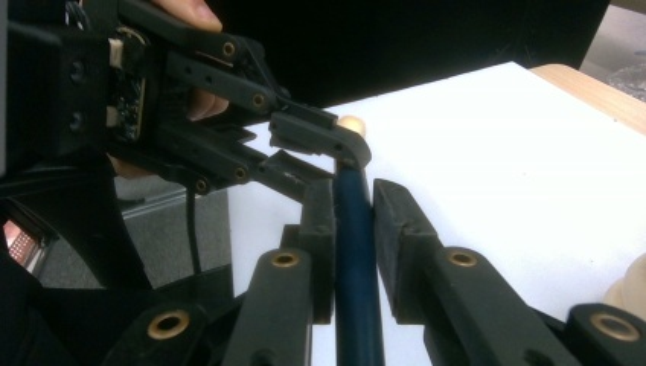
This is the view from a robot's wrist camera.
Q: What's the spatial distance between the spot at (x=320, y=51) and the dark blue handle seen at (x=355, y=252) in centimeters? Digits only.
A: 88
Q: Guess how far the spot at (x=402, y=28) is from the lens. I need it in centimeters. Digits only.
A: 92
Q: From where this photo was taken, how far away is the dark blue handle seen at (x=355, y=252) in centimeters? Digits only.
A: 8
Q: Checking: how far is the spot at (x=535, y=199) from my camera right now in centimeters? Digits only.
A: 34
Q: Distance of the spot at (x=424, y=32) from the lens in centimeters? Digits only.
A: 95
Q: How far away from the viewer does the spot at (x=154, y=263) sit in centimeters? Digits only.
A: 117
